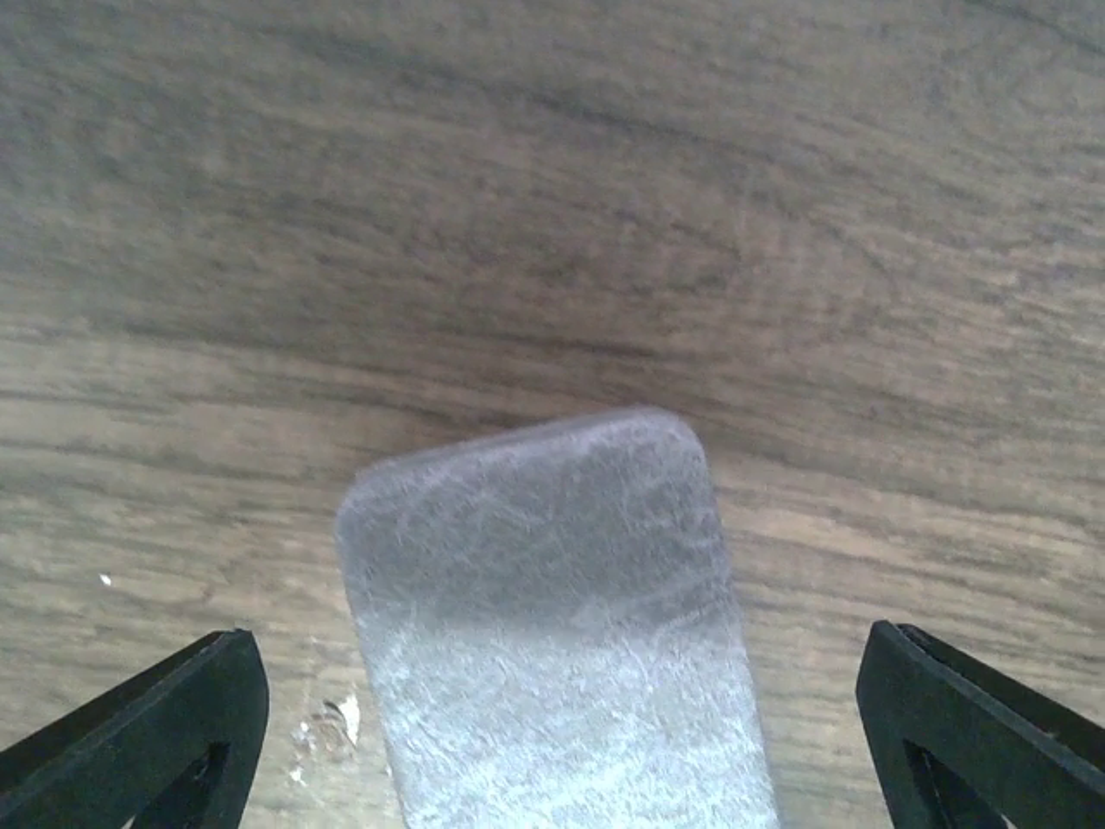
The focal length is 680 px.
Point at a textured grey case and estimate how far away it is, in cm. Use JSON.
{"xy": [539, 582], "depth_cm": 11.4}
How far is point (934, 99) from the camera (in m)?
0.147
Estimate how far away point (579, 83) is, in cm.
14.4
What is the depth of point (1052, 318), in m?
0.151
